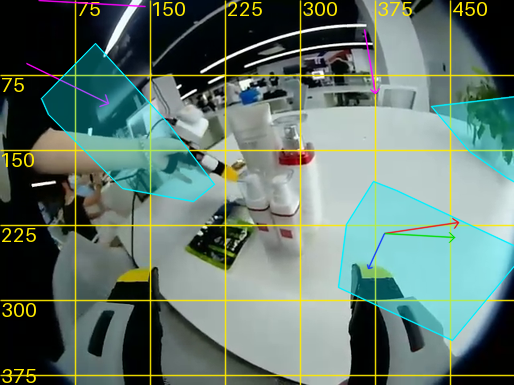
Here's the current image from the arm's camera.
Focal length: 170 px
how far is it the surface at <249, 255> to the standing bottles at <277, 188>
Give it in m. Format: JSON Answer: {"estimate_m": 0.132}
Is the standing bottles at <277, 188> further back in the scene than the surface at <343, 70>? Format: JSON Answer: {"estimate": false}
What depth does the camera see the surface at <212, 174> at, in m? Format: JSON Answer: {"estimate_m": 0.542}
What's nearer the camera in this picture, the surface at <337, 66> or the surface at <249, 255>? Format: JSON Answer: {"estimate": "surface at <249, 255>"}
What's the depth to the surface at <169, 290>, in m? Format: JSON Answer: {"estimate_m": 0.224}
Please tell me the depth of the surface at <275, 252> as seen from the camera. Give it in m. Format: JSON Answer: {"estimate_m": 0.236}
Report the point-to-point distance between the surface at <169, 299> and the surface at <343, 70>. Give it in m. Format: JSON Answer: {"estimate_m": 4.508}
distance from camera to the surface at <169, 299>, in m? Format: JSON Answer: {"estimate_m": 0.207}
